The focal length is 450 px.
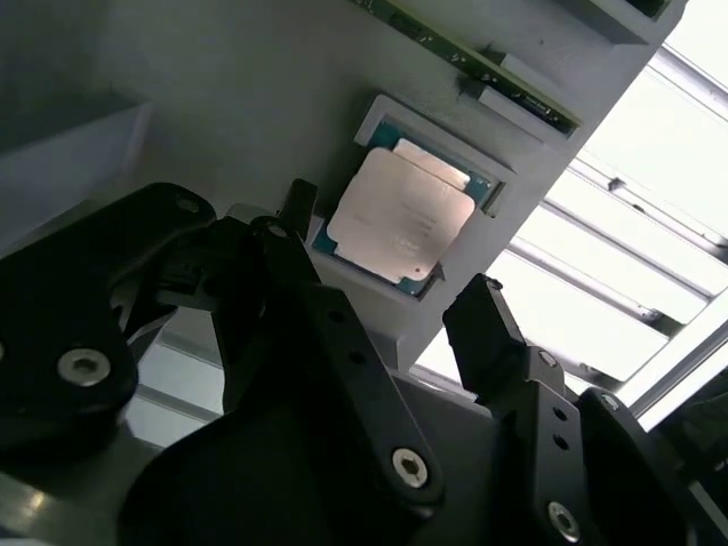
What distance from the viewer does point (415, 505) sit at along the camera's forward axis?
0.06m

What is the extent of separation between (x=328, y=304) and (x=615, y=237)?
15.3cm

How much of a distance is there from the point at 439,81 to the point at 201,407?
0.19 meters

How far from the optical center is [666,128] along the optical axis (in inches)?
6.60

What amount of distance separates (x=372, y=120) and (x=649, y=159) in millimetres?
111

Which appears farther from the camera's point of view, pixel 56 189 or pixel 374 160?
pixel 374 160

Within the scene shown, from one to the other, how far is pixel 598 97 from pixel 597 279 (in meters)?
0.08

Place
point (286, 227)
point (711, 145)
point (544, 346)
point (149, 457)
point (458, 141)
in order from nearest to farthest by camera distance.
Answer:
point (149, 457), point (286, 227), point (458, 141), point (711, 145), point (544, 346)

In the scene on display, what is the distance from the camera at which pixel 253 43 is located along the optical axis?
148 mm

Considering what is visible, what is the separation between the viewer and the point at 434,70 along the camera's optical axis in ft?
0.50

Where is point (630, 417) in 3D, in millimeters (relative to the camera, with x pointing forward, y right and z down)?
(106, 63, 34)

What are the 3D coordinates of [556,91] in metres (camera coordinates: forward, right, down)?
(0.134, 0.058, -0.054)

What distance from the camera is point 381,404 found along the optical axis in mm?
70

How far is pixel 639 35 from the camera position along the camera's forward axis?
12.5cm

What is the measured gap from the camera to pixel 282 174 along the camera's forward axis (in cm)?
16.9

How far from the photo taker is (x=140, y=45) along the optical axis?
148 millimetres

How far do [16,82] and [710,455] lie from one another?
68.42 inches

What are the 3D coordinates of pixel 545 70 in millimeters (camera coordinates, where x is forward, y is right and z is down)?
(150, 61, -68)

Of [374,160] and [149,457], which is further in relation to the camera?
[374,160]

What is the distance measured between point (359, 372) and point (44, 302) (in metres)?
0.05

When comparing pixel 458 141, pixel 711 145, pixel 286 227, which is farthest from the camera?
pixel 711 145

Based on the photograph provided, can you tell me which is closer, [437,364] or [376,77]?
[376,77]

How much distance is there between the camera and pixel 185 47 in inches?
5.84
